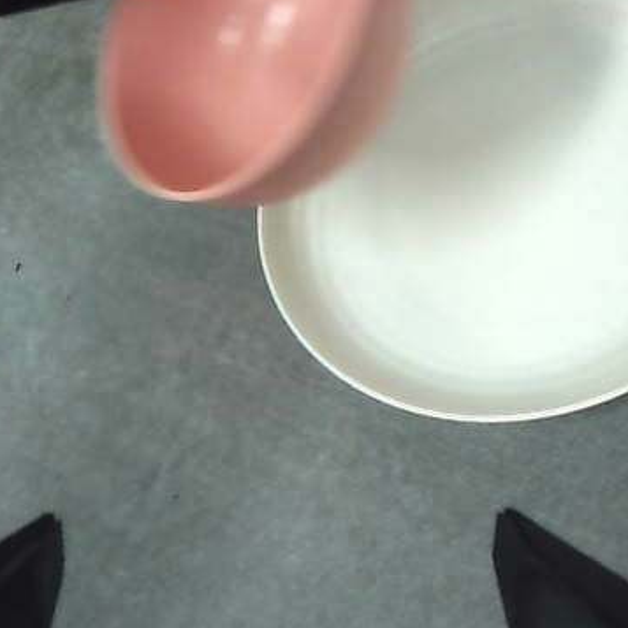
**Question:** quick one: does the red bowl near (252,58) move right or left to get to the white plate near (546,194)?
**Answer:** right

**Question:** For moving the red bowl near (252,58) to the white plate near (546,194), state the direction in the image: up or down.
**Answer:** down

